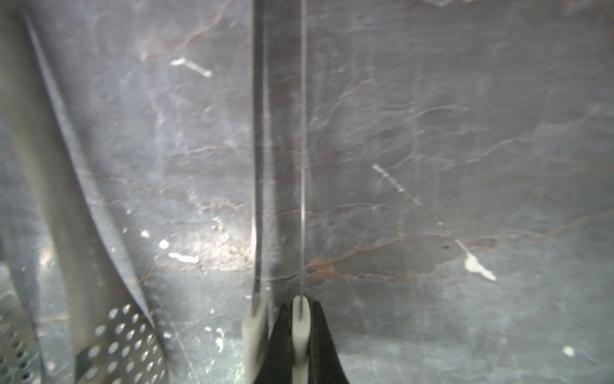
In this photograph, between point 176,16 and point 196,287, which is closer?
point 176,16

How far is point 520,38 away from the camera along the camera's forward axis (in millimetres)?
72

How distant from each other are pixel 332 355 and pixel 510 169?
0.088m

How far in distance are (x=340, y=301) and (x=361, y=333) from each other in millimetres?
18

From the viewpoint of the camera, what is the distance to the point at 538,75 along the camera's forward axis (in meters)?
0.073

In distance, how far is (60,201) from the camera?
3.24 inches

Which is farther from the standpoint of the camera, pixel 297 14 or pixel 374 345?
pixel 374 345

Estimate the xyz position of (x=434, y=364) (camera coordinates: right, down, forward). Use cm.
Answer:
(6.1, 7.4, 9.8)

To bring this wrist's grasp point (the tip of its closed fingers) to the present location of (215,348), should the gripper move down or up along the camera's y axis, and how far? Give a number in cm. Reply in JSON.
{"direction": "down", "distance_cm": 2.1}

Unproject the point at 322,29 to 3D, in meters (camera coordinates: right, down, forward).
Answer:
(0.008, -0.053, 0.075)

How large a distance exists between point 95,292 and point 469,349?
16.0cm

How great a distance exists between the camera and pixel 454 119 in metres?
0.078

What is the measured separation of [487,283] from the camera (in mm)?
89

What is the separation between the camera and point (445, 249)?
0.087 metres

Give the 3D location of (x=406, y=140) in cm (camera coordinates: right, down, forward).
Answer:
(4.0, -1.8, 8.0)

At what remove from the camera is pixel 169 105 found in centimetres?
8.4

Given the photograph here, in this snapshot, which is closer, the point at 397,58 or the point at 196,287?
the point at 397,58

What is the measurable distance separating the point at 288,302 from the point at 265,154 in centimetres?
6.2

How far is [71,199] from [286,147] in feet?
0.288

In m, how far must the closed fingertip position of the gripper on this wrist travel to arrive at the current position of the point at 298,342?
0.019

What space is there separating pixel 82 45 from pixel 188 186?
63 millimetres

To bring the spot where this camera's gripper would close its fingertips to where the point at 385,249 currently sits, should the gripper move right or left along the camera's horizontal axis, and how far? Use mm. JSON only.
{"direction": "right", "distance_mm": 35}

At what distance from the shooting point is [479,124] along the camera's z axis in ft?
0.255

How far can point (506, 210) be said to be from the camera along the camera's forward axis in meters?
0.083

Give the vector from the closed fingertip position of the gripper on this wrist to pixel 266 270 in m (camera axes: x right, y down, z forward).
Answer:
(-0.015, -0.018, 0.000)
